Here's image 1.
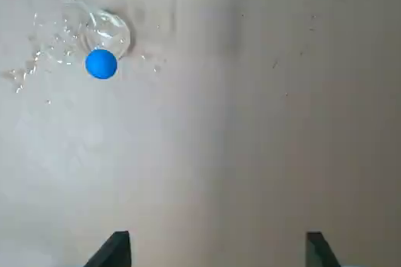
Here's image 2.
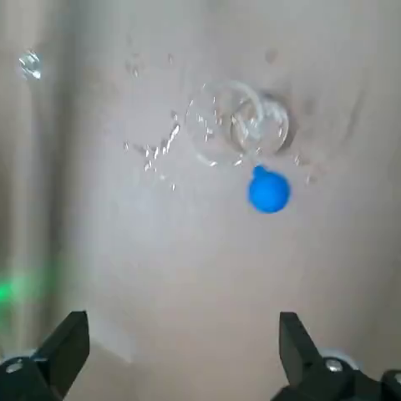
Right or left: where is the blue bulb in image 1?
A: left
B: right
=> A
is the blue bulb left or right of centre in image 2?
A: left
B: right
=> B
